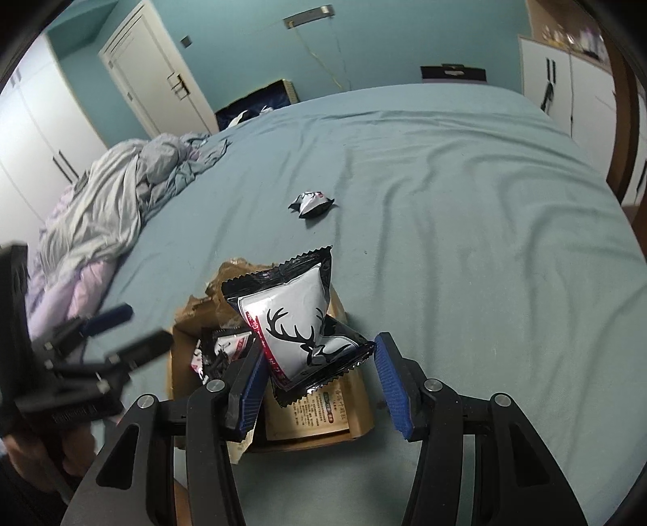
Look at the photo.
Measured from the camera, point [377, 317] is 249 millimeters away.
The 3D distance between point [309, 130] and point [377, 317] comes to 539 millimeters.
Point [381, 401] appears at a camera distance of 204 millimeters.
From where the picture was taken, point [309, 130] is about 573 millimeters away.
